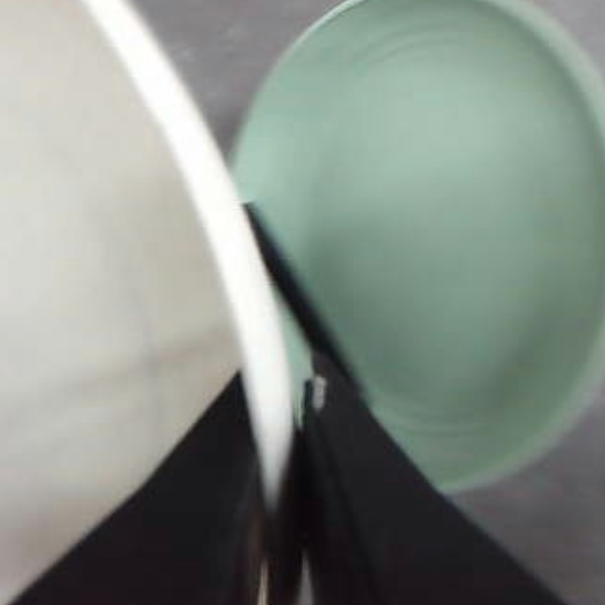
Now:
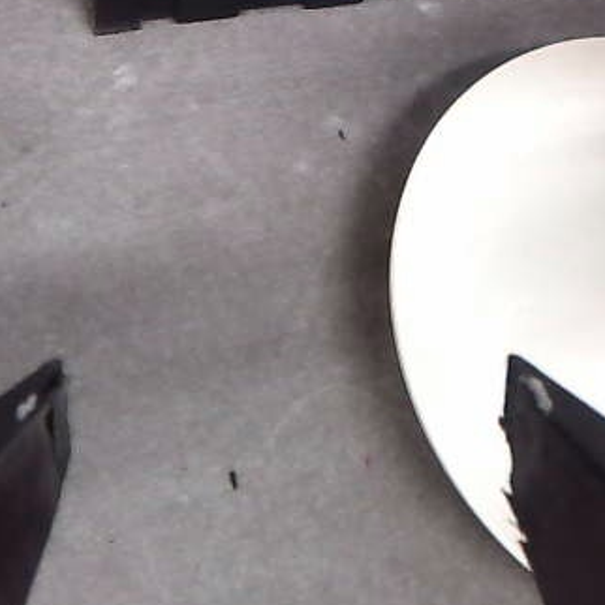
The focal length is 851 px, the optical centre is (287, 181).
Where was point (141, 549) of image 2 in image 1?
out of view
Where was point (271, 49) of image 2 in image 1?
out of view
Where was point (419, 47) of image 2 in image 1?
out of view
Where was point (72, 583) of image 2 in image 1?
out of view
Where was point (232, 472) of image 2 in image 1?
out of view
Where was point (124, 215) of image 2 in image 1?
out of view
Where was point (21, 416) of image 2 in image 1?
on the gripper
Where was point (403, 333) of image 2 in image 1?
out of view
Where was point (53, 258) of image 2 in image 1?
out of view
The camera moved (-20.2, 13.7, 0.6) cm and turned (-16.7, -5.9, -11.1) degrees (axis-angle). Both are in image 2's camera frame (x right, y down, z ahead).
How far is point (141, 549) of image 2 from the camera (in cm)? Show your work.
Same point in image 1: out of view, so can't triangulate
Depth by eye ≈ 25.0 cm
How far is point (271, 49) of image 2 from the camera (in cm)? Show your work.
Same point in image 1: out of view, so can't triangulate
Depth by eye ≈ 32.3 cm
